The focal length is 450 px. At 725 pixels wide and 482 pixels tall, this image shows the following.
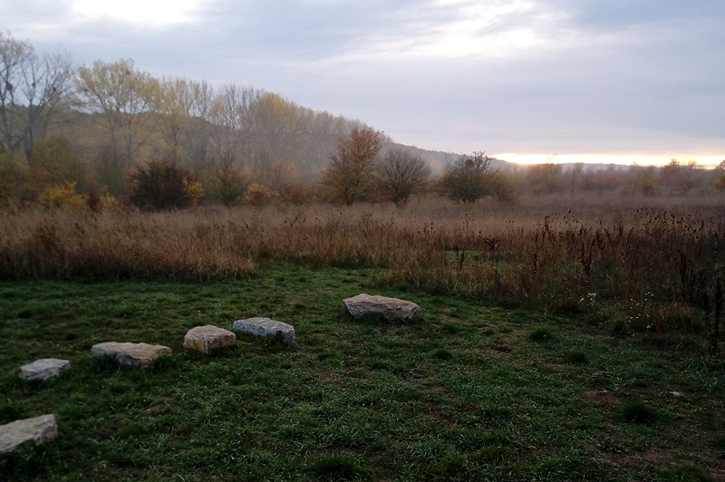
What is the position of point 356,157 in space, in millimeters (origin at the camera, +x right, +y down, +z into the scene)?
(-341, -4859, 25797)

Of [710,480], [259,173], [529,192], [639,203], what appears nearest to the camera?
[710,480]

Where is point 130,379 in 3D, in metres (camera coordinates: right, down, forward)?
(-2.04, 1.22, 3.92)

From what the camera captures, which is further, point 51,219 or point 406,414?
point 51,219

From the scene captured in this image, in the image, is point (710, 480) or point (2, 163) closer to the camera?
point (710, 480)

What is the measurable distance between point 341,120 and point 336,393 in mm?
62236

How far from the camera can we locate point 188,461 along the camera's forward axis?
285 centimetres

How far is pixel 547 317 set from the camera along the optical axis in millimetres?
6238

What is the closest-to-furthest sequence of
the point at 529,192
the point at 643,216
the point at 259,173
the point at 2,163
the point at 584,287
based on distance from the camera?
the point at 584,287 → the point at 643,216 → the point at 2,163 → the point at 259,173 → the point at 529,192

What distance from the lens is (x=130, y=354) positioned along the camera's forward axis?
4133 millimetres

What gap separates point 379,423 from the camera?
11.0ft

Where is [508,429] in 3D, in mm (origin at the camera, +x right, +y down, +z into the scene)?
(1075, 1387, 3268)

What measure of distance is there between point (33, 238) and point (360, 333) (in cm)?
704

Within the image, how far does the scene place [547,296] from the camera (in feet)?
22.0

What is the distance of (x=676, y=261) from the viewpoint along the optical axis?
7.75 metres

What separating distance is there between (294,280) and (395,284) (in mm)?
1871

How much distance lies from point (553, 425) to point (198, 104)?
47.4 metres

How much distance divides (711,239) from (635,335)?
485 cm

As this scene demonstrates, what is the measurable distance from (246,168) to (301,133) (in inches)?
914

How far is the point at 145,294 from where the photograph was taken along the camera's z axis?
270 inches

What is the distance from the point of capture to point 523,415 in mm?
3479

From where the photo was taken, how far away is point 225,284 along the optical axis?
25.4 ft

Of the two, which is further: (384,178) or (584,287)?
(384,178)
